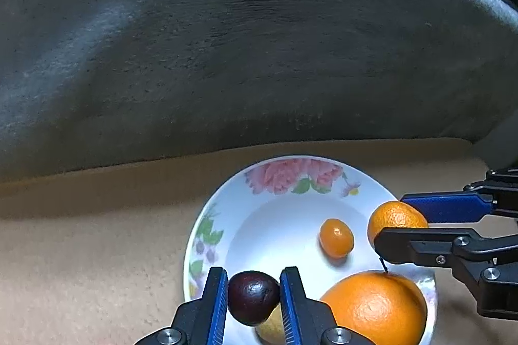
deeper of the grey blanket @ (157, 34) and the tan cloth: the tan cloth
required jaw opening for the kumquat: 2.6 cm
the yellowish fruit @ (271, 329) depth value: 16.4 cm
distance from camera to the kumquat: 20.2 cm
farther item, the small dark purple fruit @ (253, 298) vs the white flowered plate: the white flowered plate
